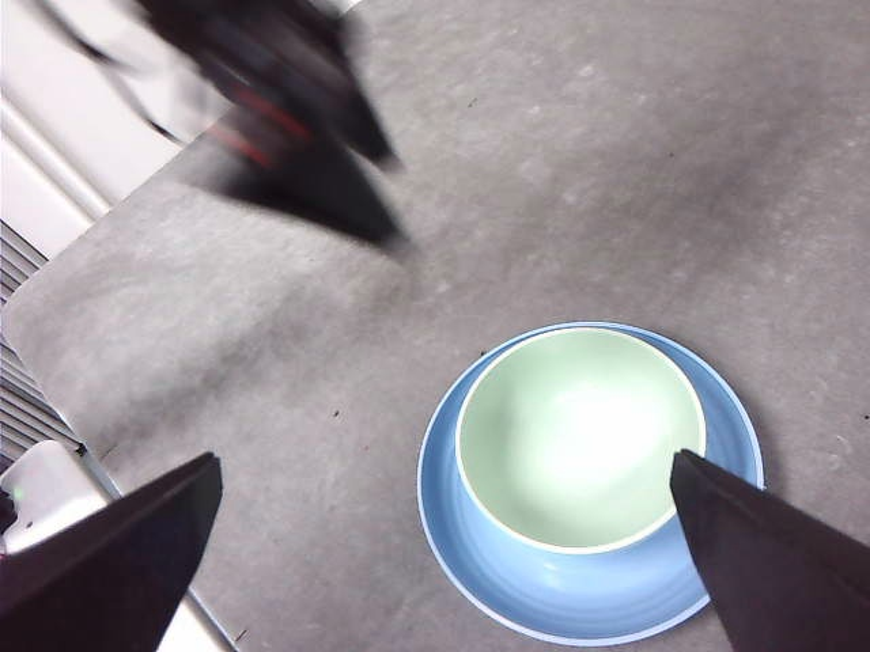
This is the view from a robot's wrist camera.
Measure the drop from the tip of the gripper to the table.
The fingertips are 25.9 centimetres off the table.
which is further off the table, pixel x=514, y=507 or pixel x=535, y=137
Of pixel x=514, y=507 and pixel x=535, y=137, pixel x=514, y=507 is higher.
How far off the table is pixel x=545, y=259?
Pixel x=545, y=259 is 0.0 centimetres above the table.
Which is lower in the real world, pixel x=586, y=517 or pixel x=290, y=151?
The one that's lower is pixel x=586, y=517.
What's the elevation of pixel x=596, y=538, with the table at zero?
Measured up from the table, pixel x=596, y=538 is at 1.9 centimetres.
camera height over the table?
The lens's height over the table is 37.1 centimetres.
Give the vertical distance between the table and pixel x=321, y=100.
Pixel x=321, y=100 is 24.5 centimetres above the table.
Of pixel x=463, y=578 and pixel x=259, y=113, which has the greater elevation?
The one that's higher is pixel x=259, y=113.
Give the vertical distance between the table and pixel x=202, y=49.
Measured up from the table, pixel x=202, y=49 is at 27.4 centimetres.
